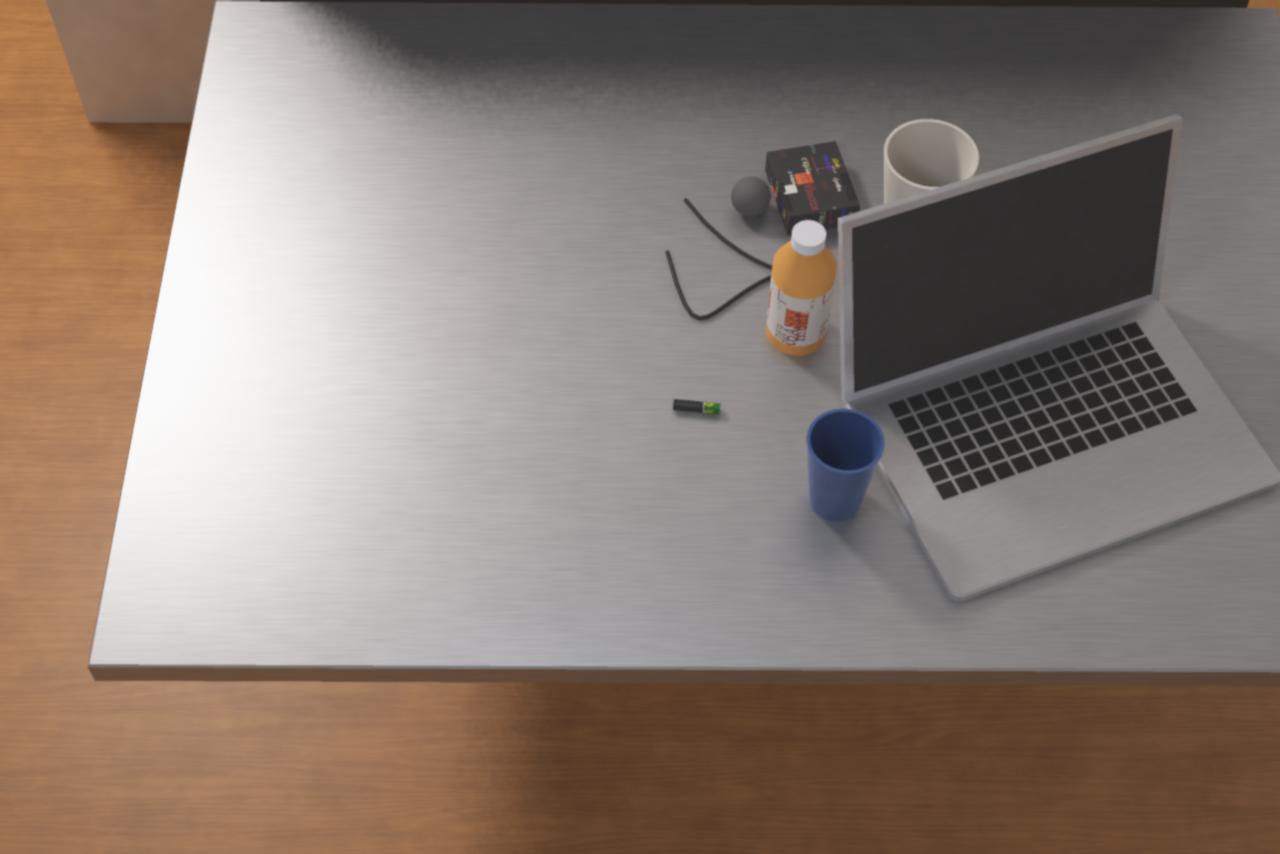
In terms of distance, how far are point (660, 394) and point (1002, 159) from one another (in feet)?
1.515

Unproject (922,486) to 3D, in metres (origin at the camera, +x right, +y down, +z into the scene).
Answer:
(0.253, 0.053, 1.608)

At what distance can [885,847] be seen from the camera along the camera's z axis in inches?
85.83

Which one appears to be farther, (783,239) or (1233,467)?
(783,239)

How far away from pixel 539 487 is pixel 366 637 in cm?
20.9

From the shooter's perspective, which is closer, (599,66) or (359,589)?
(359,589)

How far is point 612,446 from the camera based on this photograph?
5.393 ft

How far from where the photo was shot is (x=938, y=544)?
5.165 ft

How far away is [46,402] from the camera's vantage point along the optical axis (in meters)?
2.539

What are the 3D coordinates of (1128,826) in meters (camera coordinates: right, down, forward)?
(0.598, 0.489, 2.197)

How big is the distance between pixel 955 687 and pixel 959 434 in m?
0.747

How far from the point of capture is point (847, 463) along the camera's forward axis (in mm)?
1603

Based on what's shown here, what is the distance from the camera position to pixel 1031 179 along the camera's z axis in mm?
1572

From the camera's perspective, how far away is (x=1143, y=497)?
63.11 inches

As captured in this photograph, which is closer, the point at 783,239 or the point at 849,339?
the point at 849,339

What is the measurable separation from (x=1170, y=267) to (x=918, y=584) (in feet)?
1.487

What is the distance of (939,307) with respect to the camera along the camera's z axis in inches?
64.04
